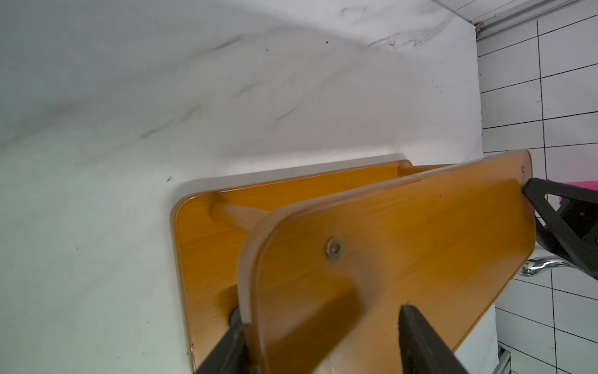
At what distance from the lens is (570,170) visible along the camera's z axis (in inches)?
18.04

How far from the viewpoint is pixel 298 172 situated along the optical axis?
0.254 m

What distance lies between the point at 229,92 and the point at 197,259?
12.7cm

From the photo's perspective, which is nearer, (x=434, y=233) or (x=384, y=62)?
(x=434, y=233)

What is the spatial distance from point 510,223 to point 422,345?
171 millimetres

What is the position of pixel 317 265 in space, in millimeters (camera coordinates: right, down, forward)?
(6, 22, 80)

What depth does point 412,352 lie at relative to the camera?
0.078m

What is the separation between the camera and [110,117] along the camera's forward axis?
0.176 m

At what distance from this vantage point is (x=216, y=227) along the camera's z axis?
0.204 meters

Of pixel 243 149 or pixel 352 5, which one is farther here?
pixel 352 5

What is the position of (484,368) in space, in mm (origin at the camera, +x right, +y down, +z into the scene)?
(385, 350, 511)

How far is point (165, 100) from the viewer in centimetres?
19.2

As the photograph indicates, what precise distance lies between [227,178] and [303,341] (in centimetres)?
15.9

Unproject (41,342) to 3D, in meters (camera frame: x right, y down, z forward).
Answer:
(-0.142, 0.080, 0.162)

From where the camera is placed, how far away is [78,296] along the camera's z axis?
0.556ft

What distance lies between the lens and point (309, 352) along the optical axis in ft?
0.256

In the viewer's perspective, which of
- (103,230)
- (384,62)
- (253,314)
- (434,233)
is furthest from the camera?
(384,62)

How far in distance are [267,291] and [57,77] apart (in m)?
0.184

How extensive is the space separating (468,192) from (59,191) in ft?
0.792

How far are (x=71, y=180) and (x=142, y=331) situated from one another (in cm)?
10.1

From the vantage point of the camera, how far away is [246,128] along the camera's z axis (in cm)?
22.5

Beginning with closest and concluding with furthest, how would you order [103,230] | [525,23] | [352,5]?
[103,230] → [352,5] → [525,23]
